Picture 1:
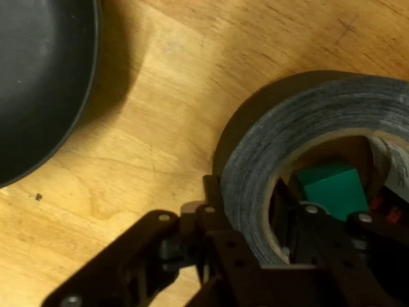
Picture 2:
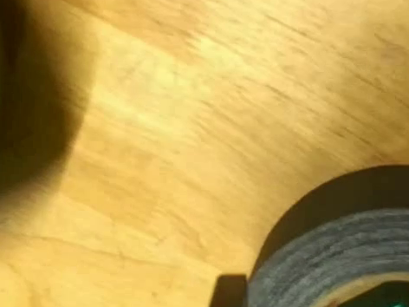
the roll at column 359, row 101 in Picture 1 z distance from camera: 14cm
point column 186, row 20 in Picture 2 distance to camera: 25cm
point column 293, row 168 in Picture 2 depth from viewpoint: 26cm
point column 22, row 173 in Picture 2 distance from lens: 29cm
